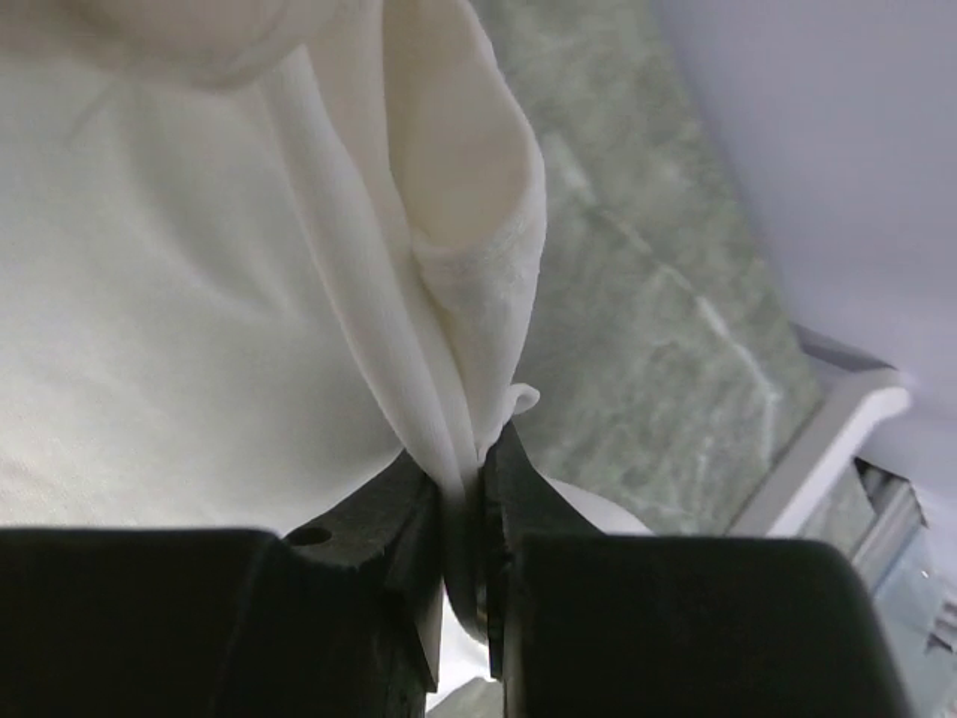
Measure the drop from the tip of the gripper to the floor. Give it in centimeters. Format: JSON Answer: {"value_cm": 5.5}
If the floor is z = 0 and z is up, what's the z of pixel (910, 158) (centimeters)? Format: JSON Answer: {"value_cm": 5.6}
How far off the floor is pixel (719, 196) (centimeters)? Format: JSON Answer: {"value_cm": 0.0}
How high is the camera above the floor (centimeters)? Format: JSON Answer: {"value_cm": 17.3}
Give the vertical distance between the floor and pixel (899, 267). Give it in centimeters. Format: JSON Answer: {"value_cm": 4.1}
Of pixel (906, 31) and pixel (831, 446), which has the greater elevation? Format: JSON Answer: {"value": "pixel (906, 31)"}
